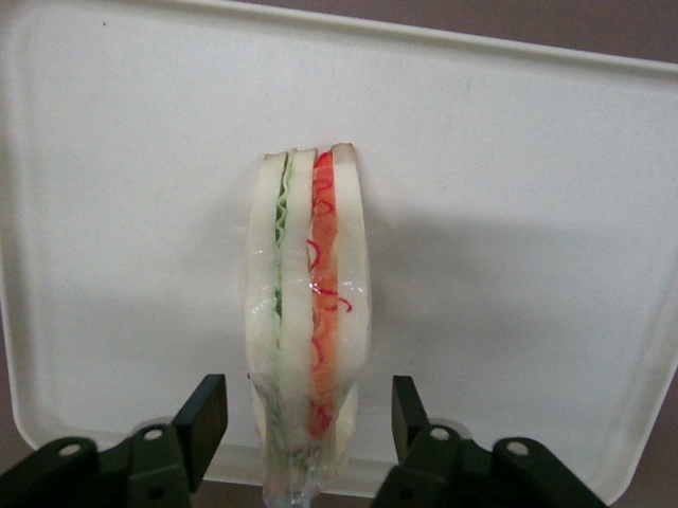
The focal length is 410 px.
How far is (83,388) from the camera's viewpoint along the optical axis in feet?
0.821

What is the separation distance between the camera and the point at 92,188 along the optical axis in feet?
0.709

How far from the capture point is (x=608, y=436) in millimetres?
258

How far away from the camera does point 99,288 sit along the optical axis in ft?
0.760

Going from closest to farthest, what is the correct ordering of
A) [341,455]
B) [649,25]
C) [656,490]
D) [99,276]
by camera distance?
[341,455] → [649,25] → [99,276] → [656,490]

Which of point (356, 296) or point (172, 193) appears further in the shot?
point (172, 193)

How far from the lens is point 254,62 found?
0.651 ft

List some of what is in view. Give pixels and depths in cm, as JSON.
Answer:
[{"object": "tray", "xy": [509, 212], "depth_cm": 21.8}]

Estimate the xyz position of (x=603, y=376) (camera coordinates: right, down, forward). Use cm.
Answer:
(15.7, 7.0, 24.5)

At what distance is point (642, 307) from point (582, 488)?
187mm

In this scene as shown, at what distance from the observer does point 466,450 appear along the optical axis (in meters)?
0.112

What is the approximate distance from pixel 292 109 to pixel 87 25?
10.4 cm

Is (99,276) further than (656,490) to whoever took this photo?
No

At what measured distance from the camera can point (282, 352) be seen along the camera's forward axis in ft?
0.494

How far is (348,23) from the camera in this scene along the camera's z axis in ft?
0.630

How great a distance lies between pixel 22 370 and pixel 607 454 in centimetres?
36.7

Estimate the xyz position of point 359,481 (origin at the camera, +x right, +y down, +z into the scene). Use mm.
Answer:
(12, 145, 267)

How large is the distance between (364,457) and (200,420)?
0.555 ft
